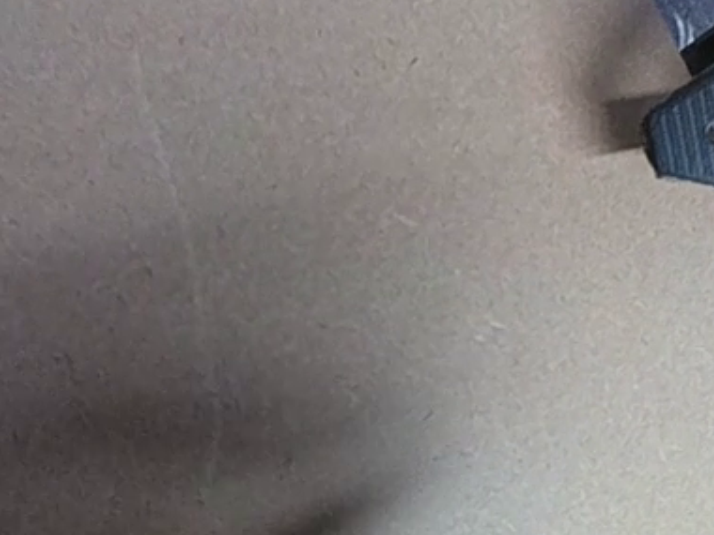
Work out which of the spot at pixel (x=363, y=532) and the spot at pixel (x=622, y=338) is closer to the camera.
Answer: the spot at pixel (x=363, y=532)
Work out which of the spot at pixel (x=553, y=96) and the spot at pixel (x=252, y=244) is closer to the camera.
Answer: the spot at pixel (x=252, y=244)
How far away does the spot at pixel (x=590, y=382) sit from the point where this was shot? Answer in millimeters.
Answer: about 152mm
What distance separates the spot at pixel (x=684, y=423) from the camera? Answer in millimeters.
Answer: about 168mm
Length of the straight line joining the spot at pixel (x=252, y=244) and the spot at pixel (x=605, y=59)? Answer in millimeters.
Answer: about 115mm
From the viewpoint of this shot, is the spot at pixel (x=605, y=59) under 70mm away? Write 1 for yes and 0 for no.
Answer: 0
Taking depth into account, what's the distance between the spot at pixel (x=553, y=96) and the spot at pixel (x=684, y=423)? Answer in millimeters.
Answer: about 100mm
